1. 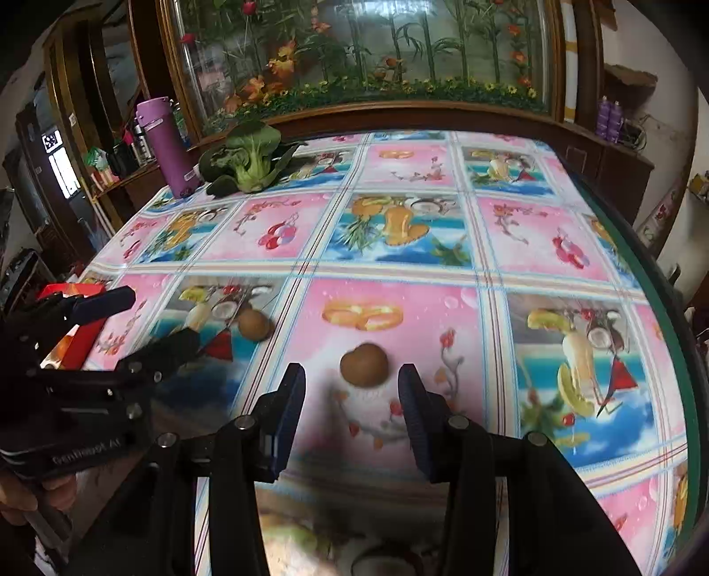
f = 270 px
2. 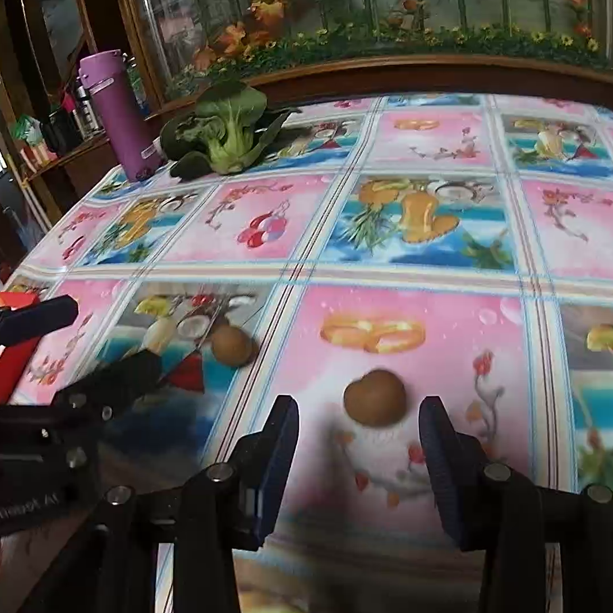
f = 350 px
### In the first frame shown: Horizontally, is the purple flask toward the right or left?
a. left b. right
a. left

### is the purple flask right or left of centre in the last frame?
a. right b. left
b. left

